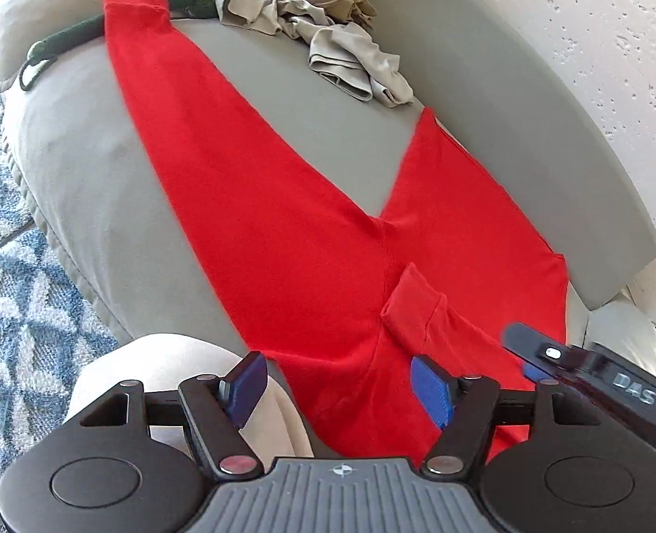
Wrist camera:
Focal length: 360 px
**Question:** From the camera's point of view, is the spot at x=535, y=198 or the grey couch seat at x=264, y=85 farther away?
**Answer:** I'd go with the spot at x=535, y=198.

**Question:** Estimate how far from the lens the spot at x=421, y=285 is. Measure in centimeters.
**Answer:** 28.6 centimeters, roughly.

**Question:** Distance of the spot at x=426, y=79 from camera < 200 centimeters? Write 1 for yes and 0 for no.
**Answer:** 1

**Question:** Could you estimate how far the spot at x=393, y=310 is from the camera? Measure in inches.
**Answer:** About 9.7 inches.

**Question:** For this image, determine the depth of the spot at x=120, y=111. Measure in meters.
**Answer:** Depth: 0.218 meters.

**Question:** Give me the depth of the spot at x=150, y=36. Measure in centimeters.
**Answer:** Its depth is about 27.3 centimeters.

